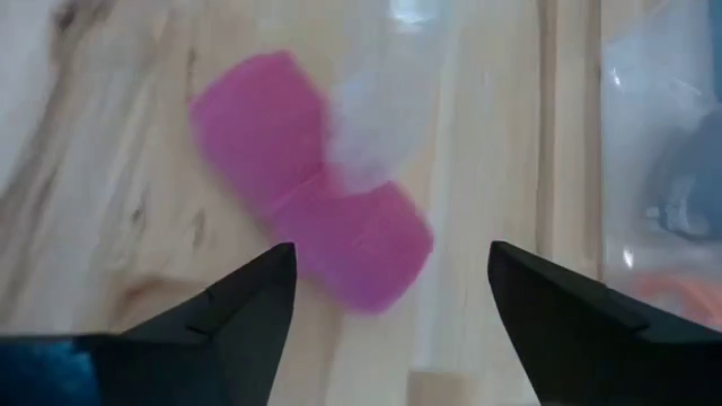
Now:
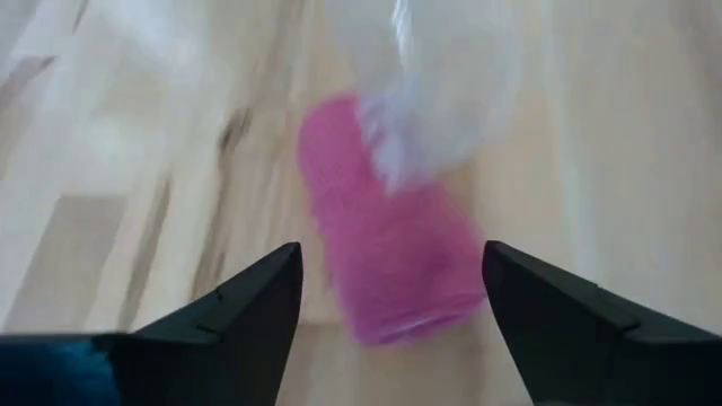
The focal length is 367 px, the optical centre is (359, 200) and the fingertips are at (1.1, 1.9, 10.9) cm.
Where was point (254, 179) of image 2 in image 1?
[111, 87]
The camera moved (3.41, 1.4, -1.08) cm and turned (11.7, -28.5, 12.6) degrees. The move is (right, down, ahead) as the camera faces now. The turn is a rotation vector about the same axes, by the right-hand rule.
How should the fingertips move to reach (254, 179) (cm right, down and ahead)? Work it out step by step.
In image 1: (111, 87)
Lens distortion: small
With the camera's turn undone = (111, 87) rotated by (-11.7, 28.5, -12.6) degrees = (319, 206)
Parallax in x = 319 - 254 = 65 px
Pixels from centre = 319 - 359 = -40 px
Depth = (focal length * move right - pixels from centre * move ahead) / parallax = (367 * 3.41 - (-40) * (-1.08)) / 65 = (1251.47 - 43.2) / 65 = 1208.27 / 65 = 18.6 cm
Right of the camera = (x - centre x) * depth / focal length = (254 - 359) * 18.6 / 367 = -5.3 cm
Down from the camera = (y - centre y) * depth / focal length = (179 - 200) * 18.6 / 367 = -1.1 cm
Offset = (right, down, depth) - fingertips = (-5.3, -1.1, 18.6) - (1.1, 1.9, 10.9) = (-6.4, -3.0, 7.7) cm
Between the fingers? no
